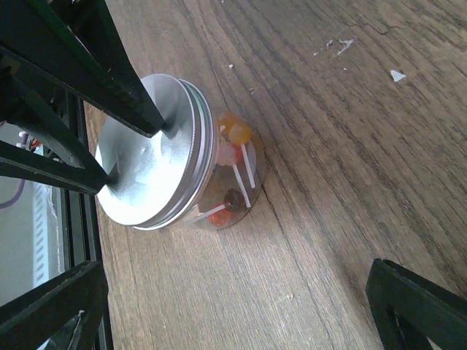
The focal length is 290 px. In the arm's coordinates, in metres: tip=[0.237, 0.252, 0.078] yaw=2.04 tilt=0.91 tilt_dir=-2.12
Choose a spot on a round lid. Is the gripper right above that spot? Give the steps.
Round lid: pixel (149, 170)
Where the gripper would land: (309, 273)
Gap right in the picture ≈ -0.052 m
Gap up in the picture ≈ 0.048 m
Picture right, in the arm's axes = (cos(yaw), sin(yaw)) = (cos(2.04), sin(2.04)) = (-0.452, 0.892)
Picture up, in the arm's axes = (-sin(yaw), cos(yaw)) = (-0.892, -0.452)
Move = gap right × picture right + gap up × picture up = -0.052 × (-0.452, 0.892) + 0.048 × (-0.892, -0.452) = (-0.019, -0.068) m
New position = tip + move = (0.237, 0.252) + (-0.019, -0.068) = (0.218, 0.184) m
Distance to move = √((-0.019)² + (-0.068)²) = 0.071 m
Lined up (within 0.02 m)? 0.071 ≥ 0.02, so no
